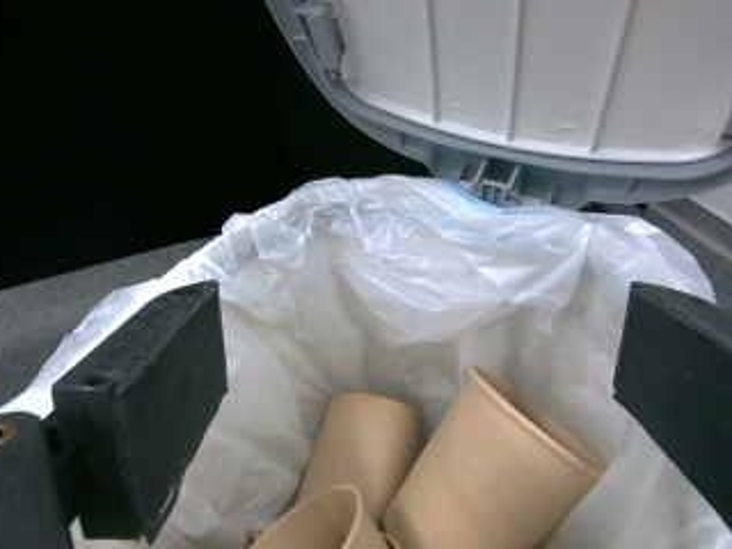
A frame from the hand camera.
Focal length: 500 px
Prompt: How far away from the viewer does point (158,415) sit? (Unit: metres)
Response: Around 0.072 metres.

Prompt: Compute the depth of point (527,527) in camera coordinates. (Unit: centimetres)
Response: I'd estimate 19.7 centimetres.

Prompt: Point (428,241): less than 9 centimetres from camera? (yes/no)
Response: No.

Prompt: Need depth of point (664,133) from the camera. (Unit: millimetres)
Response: Approximately 166 millimetres.

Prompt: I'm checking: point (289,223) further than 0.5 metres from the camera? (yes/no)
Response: No.

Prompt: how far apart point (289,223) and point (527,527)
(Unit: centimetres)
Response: roughly 16.0 centimetres

